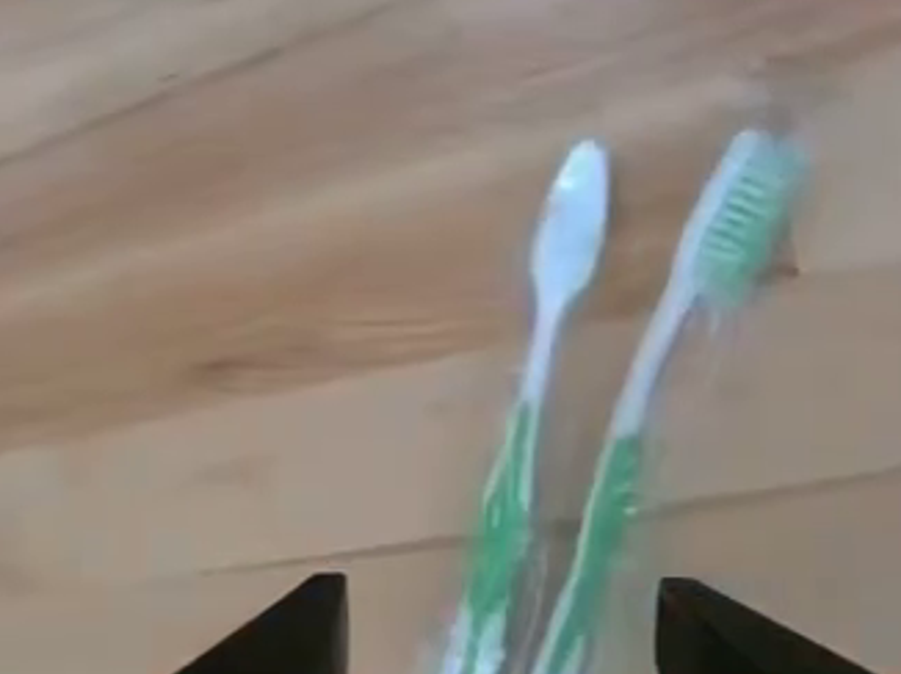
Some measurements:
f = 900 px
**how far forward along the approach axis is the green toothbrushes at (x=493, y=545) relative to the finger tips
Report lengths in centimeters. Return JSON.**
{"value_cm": 10.3}

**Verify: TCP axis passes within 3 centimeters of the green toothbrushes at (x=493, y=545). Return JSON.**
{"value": false}

